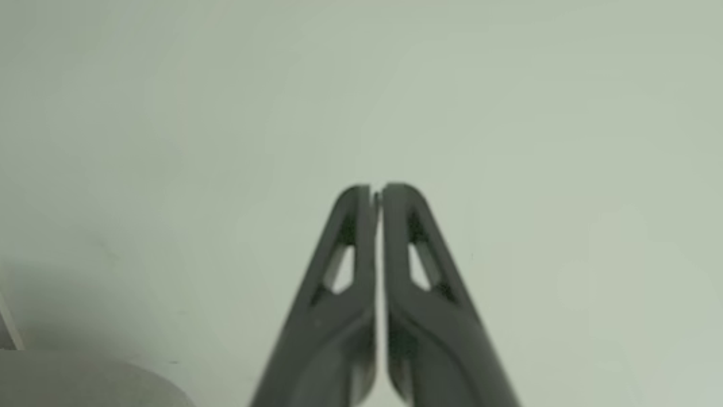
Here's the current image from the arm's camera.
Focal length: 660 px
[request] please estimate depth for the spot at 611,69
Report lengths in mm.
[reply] 600 millimetres
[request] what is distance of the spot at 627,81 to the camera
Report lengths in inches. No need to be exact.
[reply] 24 inches
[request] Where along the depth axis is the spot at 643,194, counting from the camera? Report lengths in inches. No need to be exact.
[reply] 27 inches
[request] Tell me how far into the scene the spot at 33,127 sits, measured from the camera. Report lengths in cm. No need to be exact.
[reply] 65 centimetres
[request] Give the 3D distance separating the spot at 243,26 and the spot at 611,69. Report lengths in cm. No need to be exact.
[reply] 34 centimetres
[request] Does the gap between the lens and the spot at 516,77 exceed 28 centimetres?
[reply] yep
